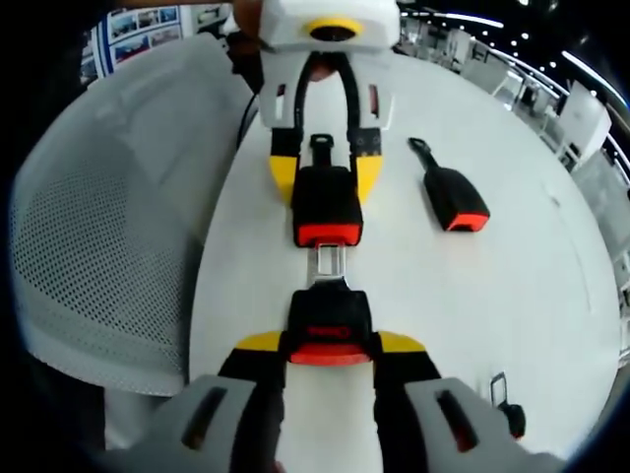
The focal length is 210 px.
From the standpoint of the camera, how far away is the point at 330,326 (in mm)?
109

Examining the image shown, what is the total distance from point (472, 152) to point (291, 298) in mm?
342

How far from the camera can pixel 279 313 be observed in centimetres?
13.2

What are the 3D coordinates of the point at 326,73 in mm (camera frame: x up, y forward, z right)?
(141, 133, 3)

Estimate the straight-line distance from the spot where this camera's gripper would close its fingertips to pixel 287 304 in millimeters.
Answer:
35

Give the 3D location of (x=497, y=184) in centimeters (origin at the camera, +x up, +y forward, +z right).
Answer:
(8.3, 21.5, 25.5)

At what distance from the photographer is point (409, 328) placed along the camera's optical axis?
0.127 meters

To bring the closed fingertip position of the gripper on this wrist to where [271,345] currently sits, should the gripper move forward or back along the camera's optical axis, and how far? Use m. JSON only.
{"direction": "back", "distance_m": 0.039}

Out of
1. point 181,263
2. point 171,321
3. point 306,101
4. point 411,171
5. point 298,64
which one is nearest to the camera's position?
point 298,64

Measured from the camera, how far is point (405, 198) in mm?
188

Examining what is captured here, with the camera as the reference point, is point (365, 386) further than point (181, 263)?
No

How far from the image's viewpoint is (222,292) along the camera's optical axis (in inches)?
5.44

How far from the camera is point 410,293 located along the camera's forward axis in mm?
140

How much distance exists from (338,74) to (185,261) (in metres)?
0.568

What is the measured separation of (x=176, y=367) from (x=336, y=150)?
0.865 feet

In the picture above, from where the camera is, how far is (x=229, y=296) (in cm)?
13.7

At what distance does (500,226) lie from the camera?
176 millimetres

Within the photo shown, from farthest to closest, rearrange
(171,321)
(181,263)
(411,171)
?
1. (411,171)
2. (181,263)
3. (171,321)

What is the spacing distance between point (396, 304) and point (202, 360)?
0.144 meters

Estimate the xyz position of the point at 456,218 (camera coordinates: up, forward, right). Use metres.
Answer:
(0.020, 0.151, 0.114)

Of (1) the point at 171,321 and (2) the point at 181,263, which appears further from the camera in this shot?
(2) the point at 181,263

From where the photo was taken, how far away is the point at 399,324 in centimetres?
12.9

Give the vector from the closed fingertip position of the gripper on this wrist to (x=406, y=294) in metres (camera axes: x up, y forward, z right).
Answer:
(0.023, 0.015, 0.057)

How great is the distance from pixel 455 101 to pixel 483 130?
182 mm

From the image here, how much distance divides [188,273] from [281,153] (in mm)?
129

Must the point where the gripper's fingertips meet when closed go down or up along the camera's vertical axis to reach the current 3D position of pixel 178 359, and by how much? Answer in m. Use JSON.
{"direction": "down", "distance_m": 0.028}
